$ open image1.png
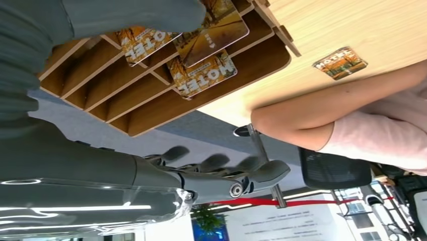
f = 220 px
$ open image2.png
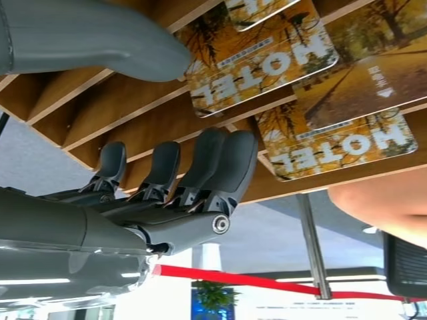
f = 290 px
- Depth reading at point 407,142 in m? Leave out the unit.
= 0.067
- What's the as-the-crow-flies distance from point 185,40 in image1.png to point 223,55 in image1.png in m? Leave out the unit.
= 0.018
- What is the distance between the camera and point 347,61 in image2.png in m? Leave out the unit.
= 0.062
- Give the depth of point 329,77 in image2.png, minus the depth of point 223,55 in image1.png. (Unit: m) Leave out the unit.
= -0.038
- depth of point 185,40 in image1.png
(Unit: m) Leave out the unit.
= 0.096
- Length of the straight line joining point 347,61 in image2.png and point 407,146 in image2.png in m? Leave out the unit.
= 0.023
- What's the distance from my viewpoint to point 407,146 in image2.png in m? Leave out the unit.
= 0.067
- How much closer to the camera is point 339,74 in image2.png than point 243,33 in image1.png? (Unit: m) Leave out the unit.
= 0.023
